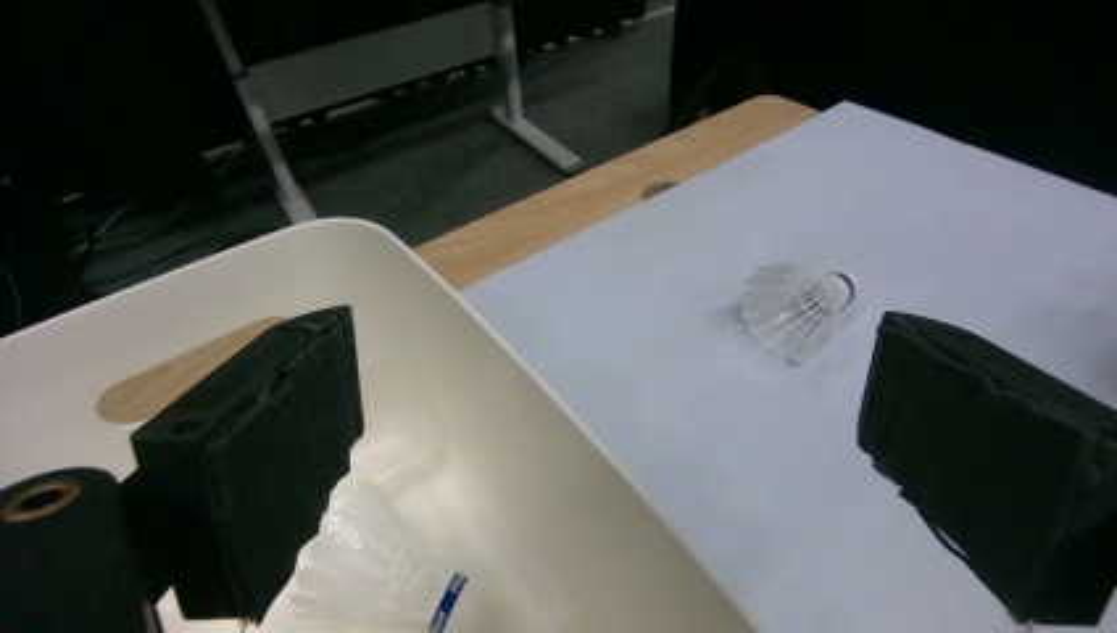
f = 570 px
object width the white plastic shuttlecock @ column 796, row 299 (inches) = 2.5
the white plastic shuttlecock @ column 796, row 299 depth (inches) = 14.9
